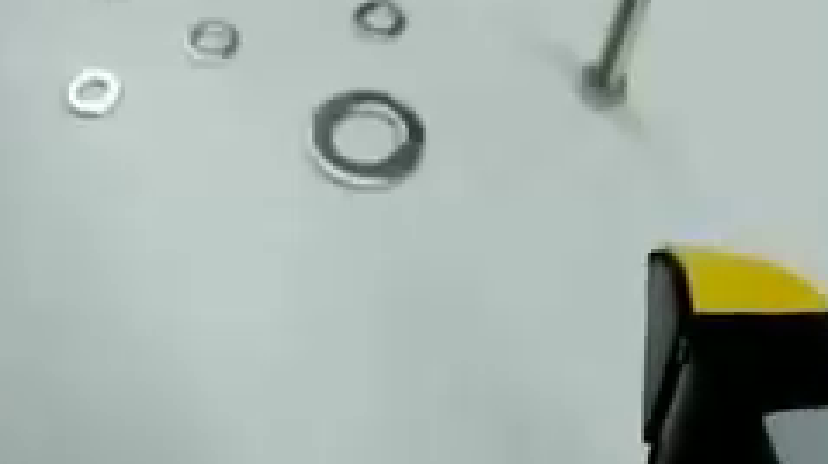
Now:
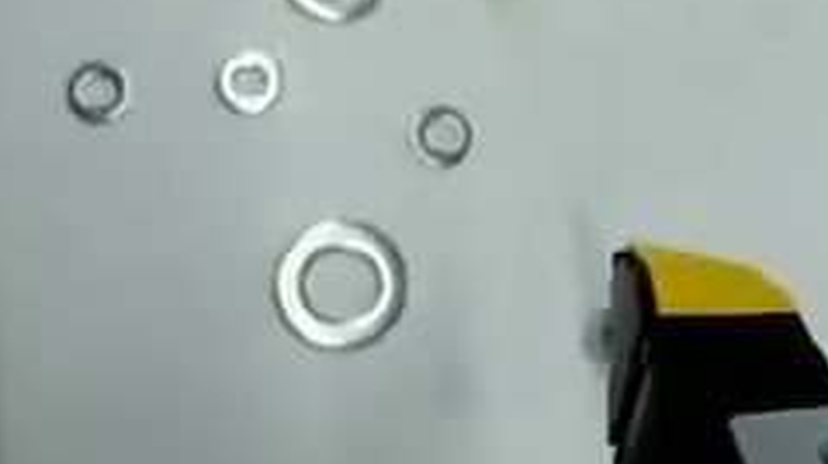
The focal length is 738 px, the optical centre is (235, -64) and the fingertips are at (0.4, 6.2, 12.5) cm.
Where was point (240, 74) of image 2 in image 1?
[198, 39]
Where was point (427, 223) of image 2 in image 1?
[403, 75]
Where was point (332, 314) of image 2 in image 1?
[366, 157]
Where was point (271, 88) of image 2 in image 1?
[227, 38]
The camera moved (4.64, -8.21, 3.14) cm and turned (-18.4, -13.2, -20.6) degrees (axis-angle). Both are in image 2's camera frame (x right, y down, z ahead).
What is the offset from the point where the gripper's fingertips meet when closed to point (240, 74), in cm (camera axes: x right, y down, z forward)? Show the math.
Match in image 1: (198, 39)
Lens distortion: small
With the camera's turn undone = (198, 39) rotated by (18.4, 13.2, 20.6) degrees = (376, -185)
Parallax in y = -185 - 74 = -259 px
Pixels from centre = -185 - (-64) = -121 px
Depth = (focal length × move down - pixels from centre × move ahead) / parallax = (738 × (-8.21) - (-121) × 3.14) / (-259) = (-6058.98 - (-379.94)) / (-259) = -5679.04 / (-259) = 21.9 cm
Right of the camera = (x - centre x) × depth / focal length = (240 - 235) × 21.9 / 738 = 0.1 cm
Down from the camera = (y - centre y) × depth / focal length = (74 - (-64)) × 21.9 / 738 = 4.1 cm
From the fingertips = (right, down, depth) - fingertips = (0.1, 4.1, 21.9) - (0.4, 6.2, 12.5) = (-0.3, -2.1, 9.4) cm
Between the fingers? no
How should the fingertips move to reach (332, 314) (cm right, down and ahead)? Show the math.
Match in image 1: (366, 157)
Lens distortion: too large to triangulate
Depth ≈ 17.7 cm
Right of the camera ≈ 2.6 cm
Down from the camera ≈ 10.1 cm
From the fingertips = (right, down, depth) - fingertips = (2.6, 10.1, 17.7) - (0.4, 6.2, 12.5) = (2.2, 3.9, 5.2) cm
Between the fingers? no
